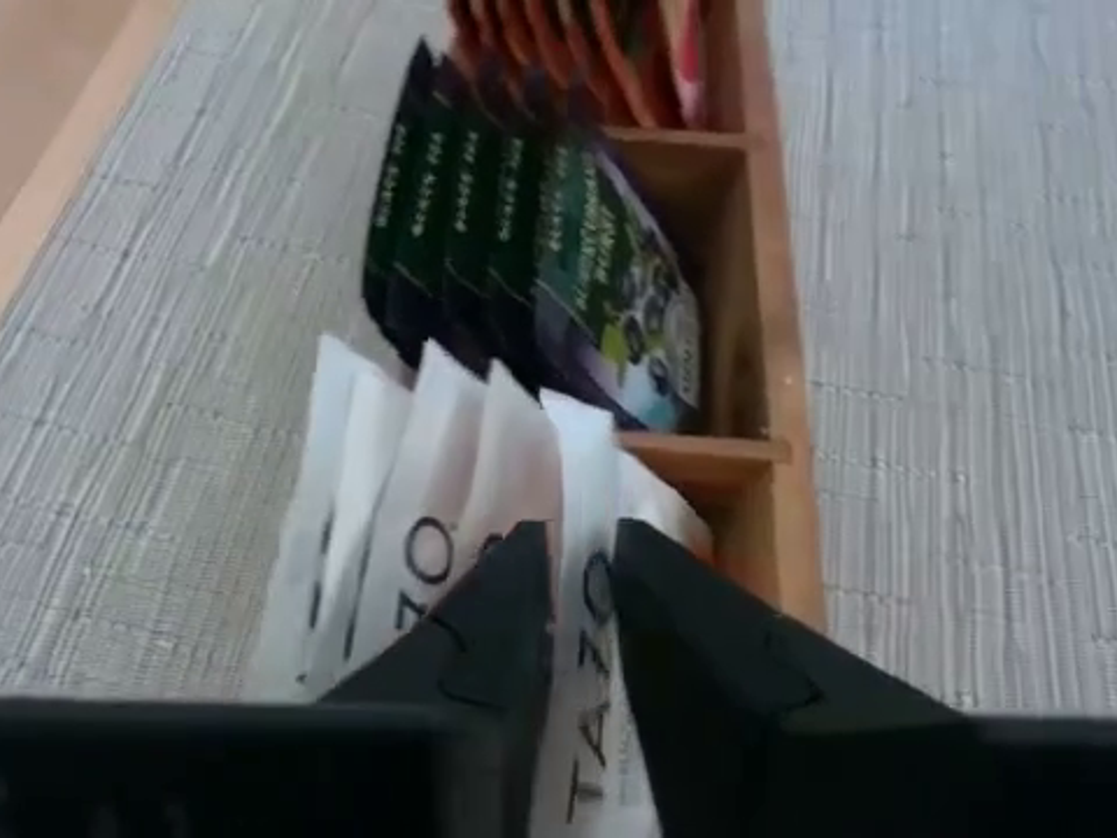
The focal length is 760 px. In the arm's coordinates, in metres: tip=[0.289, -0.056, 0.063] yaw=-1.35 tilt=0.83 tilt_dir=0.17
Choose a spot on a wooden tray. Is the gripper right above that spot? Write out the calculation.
Wooden tray: pixel (708, 173)
Going straight down, the gripper lands at: (518, 652)
Error right in the picture: about 0.040 m
Error up in the picture: about 0.096 m
Picture right, in the arm's axes = (cos(yaw), sin(yaw)) = (cos(-1.35), sin(-1.35)) = (0.219, -0.976)
Picture up, in the arm's axes = (-sin(yaw), cos(yaw)) = (0.976, 0.219)
Move = error right * picture right + error up * picture up = 0.040 * (0.219, -0.976) + 0.096 * (0.976, 0.219) = (0.102, -0.018) m
Goal = tip + move = (0.289, -0.056) + (0.102, -0.018) = (0.391, -0.074) m
Distance to move = sqrt(0.102^2 + (-0.018)^2) = 0.104 m
Lined up (within 0.02 m)? 0.104 >= 0.02, so no
